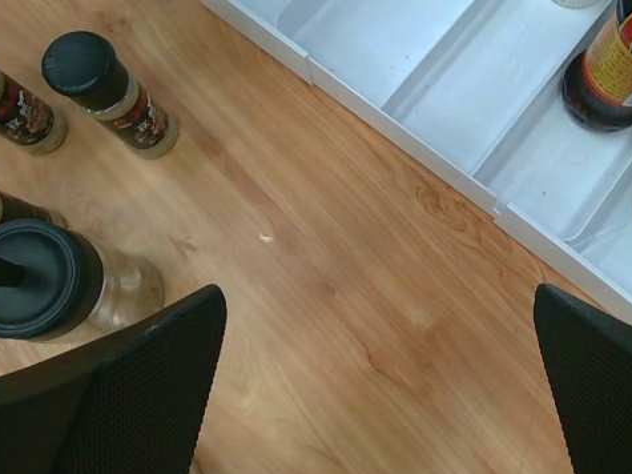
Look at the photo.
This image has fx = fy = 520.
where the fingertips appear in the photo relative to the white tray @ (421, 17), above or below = below
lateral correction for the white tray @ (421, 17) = right
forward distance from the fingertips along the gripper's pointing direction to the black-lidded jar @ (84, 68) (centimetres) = 17.5
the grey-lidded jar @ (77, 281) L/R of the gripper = left
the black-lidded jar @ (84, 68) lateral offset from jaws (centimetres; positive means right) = -16.8
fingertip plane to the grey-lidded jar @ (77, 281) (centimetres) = 6.7
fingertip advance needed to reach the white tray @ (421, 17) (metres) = 0.317
